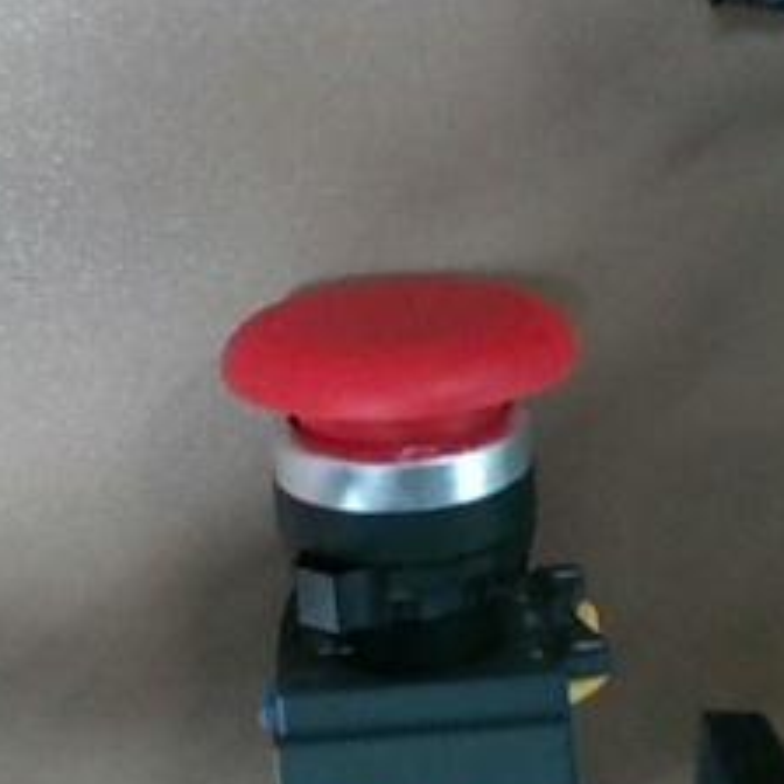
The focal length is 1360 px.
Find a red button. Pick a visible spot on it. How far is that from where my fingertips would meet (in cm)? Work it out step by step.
Where the fingertips would meet: at (300, 741), depth ~ 16.4 cm
Red button: at (386, 369), depth ~ 13.6 cm
Ahead = object depth - fingertip depth = 13.6 - 16.4 = -2.8 cm
Right of the fingertips ~ 1.0 cm
Down from the fingertips ~ -4.8 cm
Total distance = sqrt(ahead**2 + right**2 + down**2) = sqrt((-2.8)**2 + 1.0**2 + (-4.8)**2) = 5.6 cm
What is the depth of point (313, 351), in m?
0.140
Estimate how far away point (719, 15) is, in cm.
16.4
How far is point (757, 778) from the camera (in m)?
0.134
